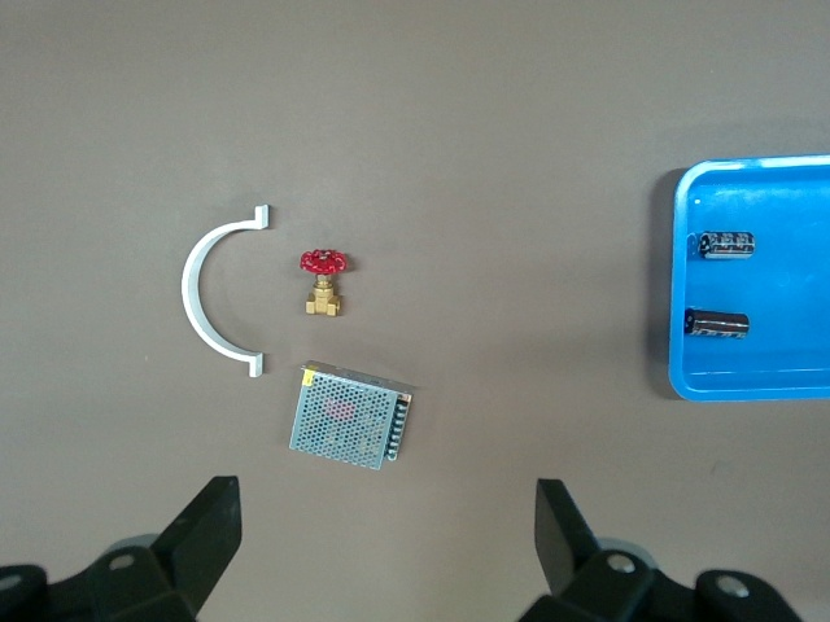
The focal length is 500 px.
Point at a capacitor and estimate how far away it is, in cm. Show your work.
Position in the image: (702, 323)
Endpoints: (684, 321), (749, 325)
Span in pixels = sqrt((749 - 684)**2 + (325 - 321)**2) = 65 px
Physical span ~ 6.8 cm
Distance = focal length * physical span / span in pixels = 500 * 6.8 / 65 = 52.3 cm
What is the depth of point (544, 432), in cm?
60.7
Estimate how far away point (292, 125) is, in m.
0.564
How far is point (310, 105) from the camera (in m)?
0.560
